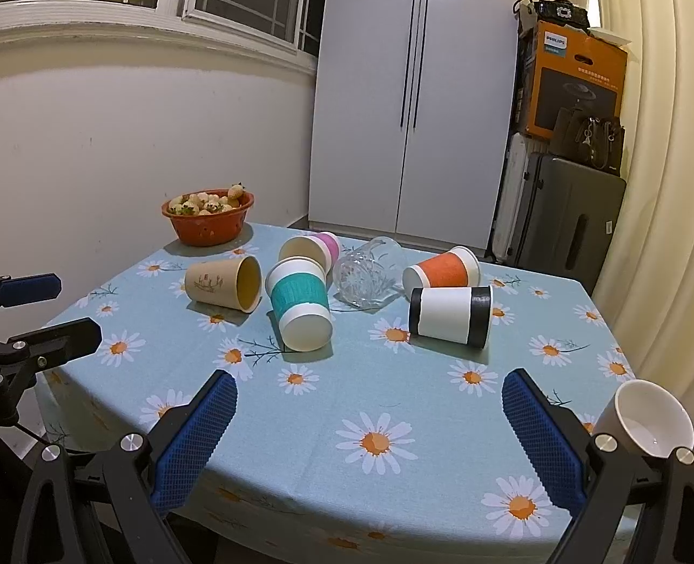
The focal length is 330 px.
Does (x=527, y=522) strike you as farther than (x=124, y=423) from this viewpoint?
No

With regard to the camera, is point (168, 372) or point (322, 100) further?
point (322, 100)

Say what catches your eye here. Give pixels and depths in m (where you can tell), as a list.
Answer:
- pink-banded paper cup [312, 249]
- little drawing [207, 282]: 0.381 m
- orange-sleeved paper cup [442, 270]: 0.424 m
- black-and-white paper cup [451, 314]: 0.344 m
- cut-glass tumbler [366, 275]

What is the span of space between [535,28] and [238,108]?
128.1cm

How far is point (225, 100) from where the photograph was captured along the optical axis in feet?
3.189

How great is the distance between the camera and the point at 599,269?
1.024 meters

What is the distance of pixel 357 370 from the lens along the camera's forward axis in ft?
1.080

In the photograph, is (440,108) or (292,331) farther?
(440,108)

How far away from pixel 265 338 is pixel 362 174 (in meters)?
1.471

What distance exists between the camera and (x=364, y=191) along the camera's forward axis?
1722 millimetres

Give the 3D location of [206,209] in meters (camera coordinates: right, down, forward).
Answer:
(-0.263, -0.134, 0.569)

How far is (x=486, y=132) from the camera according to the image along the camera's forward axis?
1.399 metres

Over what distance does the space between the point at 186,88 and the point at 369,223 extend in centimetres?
121.2

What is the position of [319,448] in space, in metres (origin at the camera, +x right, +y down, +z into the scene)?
(-0.023, 0.134, 0.243)

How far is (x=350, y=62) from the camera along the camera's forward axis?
1.426 m

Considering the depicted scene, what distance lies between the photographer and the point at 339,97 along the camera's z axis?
5.004ft

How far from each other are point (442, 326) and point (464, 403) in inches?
3.59

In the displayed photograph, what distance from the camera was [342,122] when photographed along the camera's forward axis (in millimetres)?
1585
